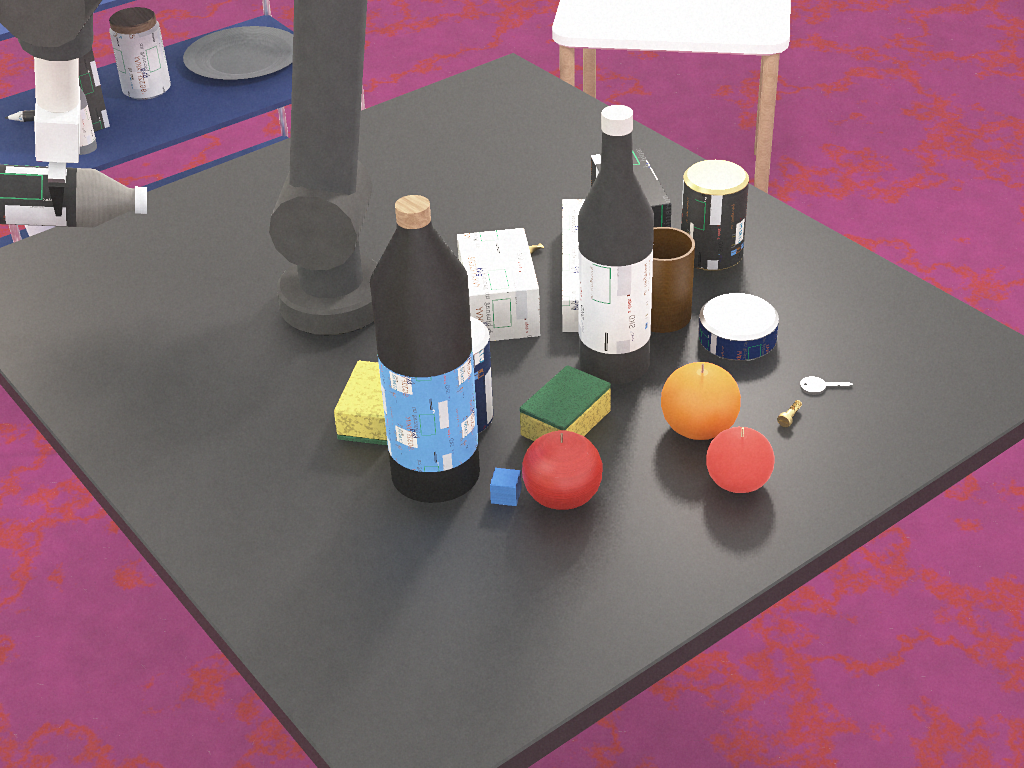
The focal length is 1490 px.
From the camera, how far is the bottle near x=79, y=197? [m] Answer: 1.63 meters
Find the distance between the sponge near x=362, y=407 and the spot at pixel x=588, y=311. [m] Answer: 0.25 meters
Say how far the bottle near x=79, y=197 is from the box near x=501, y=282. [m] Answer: 0.47 meters
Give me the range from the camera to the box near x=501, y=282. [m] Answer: 1.62 meters
